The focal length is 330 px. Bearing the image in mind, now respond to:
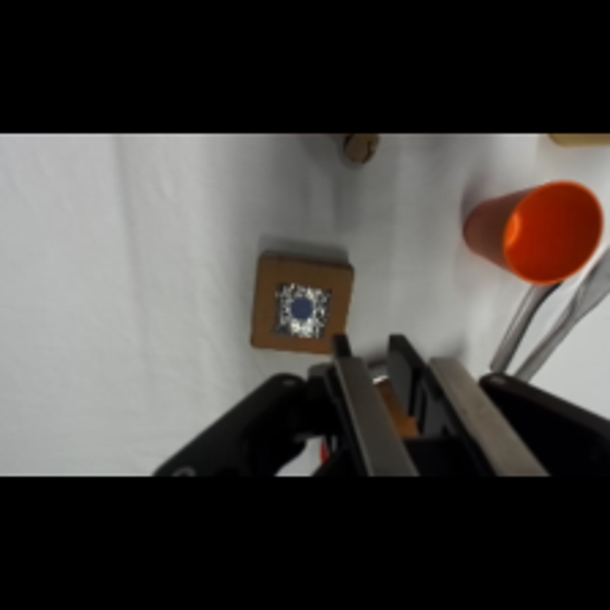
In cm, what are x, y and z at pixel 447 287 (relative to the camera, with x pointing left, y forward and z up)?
(-15.0, 34.8, 2.3)

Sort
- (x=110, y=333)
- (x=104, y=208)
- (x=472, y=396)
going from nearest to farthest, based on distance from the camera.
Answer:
1. (x=472, y=396)
2. (x=104, y=208)
3. (x=110, y=333)

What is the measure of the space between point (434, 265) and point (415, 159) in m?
0.105

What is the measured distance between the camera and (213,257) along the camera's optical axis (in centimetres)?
32.5

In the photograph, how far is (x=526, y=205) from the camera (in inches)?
12.29

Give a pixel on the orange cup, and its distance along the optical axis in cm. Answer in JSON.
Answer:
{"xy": [535, 230], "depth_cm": 30.9}

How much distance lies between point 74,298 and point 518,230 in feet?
1.463

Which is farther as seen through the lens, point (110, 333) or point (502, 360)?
point (502, 360)

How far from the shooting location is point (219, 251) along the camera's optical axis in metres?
0.324

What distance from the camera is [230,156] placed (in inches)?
11.85

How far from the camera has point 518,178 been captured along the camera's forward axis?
32.2 centimetres

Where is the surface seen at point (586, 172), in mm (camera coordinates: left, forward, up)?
(-276, 324, 135)

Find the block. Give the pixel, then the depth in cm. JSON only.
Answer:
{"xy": [300, 303], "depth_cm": 31.1}

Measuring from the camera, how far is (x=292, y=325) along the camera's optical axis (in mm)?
318

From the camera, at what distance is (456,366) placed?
0.108 meters

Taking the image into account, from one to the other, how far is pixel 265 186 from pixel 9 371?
0.329m

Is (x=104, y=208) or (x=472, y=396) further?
(x=104, y=208)

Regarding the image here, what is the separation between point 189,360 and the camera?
35.4 centimetres

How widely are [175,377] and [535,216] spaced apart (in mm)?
393
